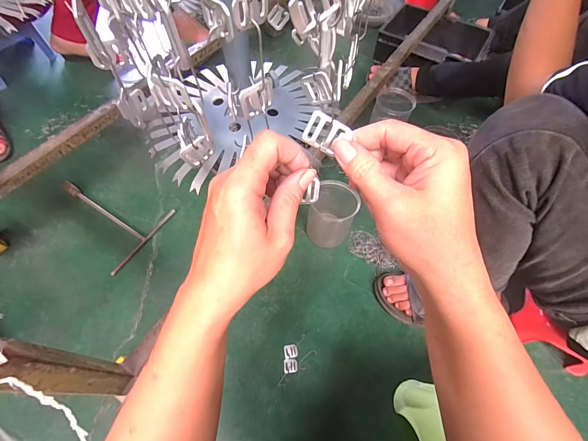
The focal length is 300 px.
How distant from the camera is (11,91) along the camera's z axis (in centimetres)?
103.4

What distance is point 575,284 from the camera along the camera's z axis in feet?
1.393

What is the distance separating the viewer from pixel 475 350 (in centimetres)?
17.6

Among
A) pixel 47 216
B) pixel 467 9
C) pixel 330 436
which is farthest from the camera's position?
pixel 467 9

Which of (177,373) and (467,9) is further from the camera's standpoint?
(467,9)

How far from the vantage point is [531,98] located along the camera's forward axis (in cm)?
33.4

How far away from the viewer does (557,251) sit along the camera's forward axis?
393 millimetres

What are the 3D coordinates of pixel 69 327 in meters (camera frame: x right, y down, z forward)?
(-0.454, 0.217, 0.613)

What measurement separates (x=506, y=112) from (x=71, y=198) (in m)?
0.906

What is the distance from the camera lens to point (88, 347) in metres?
0.591

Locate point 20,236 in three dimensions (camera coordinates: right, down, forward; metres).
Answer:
(-0.648, 0.038, 0.719)

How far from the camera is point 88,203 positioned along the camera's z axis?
75.3 cm

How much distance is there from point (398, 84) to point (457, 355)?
0.972 m

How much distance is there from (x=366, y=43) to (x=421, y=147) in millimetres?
1103

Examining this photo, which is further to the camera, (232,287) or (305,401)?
(305,401)

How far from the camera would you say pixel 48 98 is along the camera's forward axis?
1.039 meters

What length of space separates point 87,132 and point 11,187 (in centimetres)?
18.6

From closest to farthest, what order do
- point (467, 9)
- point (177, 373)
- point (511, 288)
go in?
point (177, 373) < point (511, 288) < point (467, 9)

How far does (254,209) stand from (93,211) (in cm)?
73.8

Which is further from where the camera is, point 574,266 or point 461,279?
point 574,266

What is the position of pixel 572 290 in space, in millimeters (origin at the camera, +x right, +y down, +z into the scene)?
(399, 101, 436)

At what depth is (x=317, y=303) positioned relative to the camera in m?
0.662

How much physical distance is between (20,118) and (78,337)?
807mm
